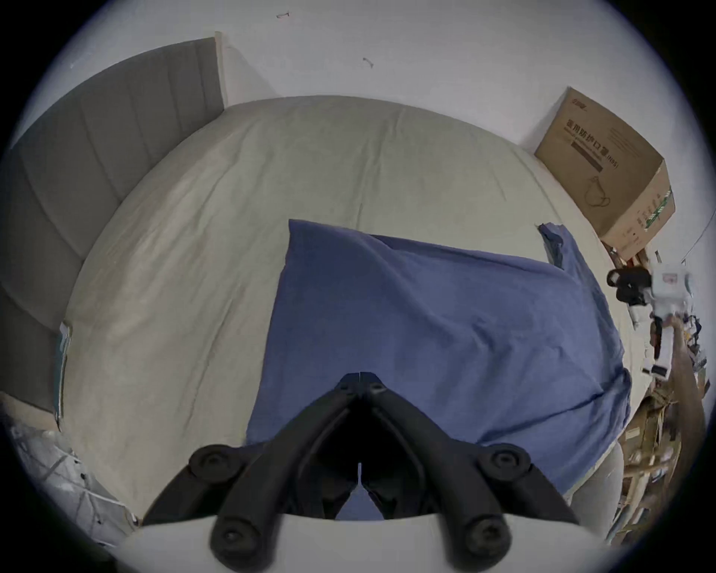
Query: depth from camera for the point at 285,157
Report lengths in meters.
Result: Roughly 0.313 meters.
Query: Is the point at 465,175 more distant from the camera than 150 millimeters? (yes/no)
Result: Yes.
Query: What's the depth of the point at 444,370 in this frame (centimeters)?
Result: Roughly 16.9 centimeters.
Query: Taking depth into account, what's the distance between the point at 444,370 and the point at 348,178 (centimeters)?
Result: Roughly 28.3 centimeters.
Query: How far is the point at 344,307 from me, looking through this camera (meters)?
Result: Roughly 0.189 meters.
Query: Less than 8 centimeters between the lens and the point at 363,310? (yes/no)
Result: No.
